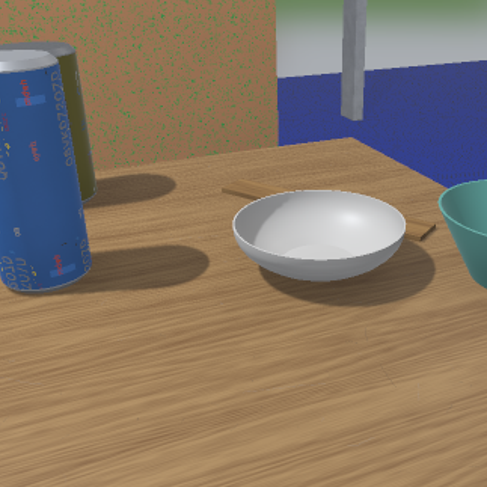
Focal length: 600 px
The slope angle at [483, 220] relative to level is 62 degrees.
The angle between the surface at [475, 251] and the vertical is 28 degrees.
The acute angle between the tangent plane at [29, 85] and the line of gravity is 0 degrees.
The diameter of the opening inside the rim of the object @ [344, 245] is 10.5 centimetres.
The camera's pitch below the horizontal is 26 degrees.
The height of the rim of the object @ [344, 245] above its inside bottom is 2.8 centimetres.
